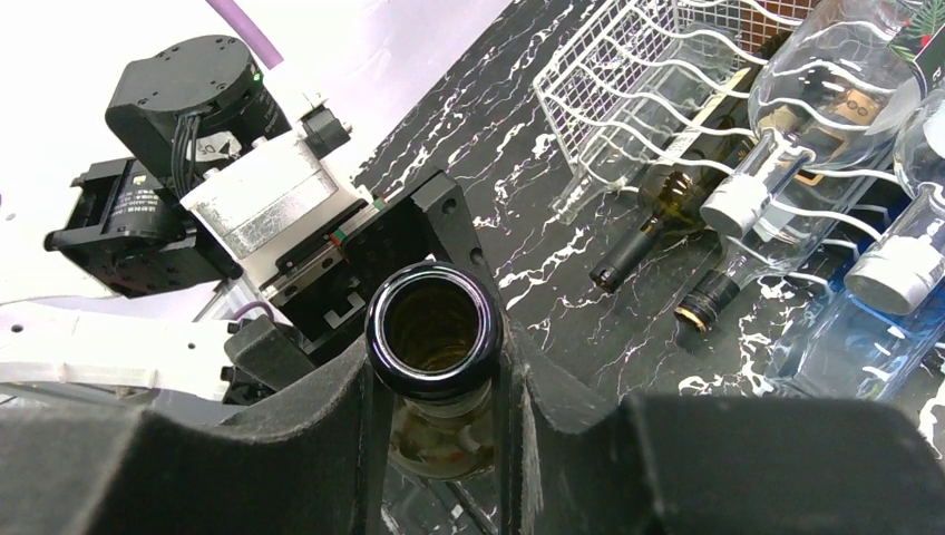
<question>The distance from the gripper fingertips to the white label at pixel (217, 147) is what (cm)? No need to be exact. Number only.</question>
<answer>15</answer>
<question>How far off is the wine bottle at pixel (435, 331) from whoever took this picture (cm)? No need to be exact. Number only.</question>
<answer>14</answer>
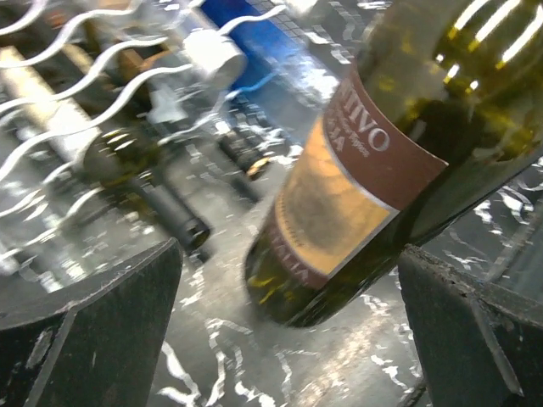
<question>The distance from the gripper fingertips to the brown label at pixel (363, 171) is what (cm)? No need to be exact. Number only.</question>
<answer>5</answer>
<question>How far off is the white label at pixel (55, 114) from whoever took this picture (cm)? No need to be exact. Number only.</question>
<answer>30</answer>
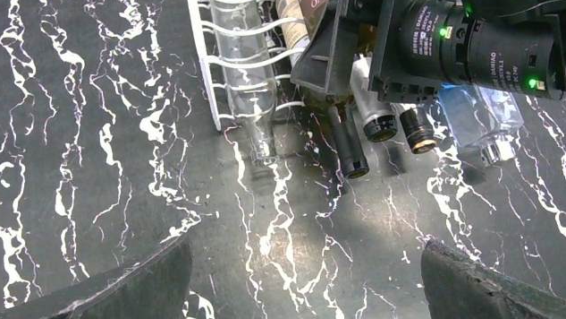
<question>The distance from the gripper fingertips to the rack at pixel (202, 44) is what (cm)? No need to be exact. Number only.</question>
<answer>27</answer>
